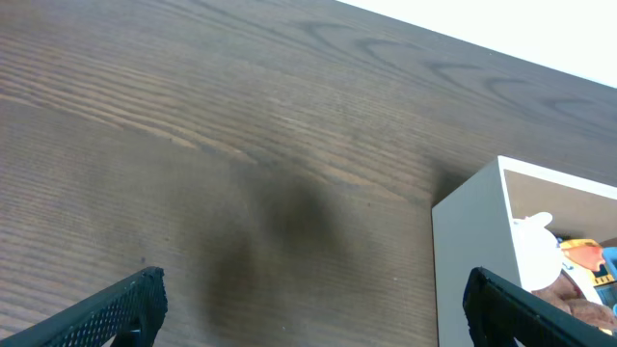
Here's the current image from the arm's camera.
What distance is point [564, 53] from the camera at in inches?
~20.6 inches

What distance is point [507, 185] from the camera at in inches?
~10.5 inches

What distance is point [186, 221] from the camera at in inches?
~10.6 inches

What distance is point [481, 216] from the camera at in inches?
~9.6 inches

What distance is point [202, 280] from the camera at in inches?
~9.8 inches

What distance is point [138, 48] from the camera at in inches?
~14.3 inches

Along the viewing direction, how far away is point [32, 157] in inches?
~10.6 inches

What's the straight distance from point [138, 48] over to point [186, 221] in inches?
~9.1 inches

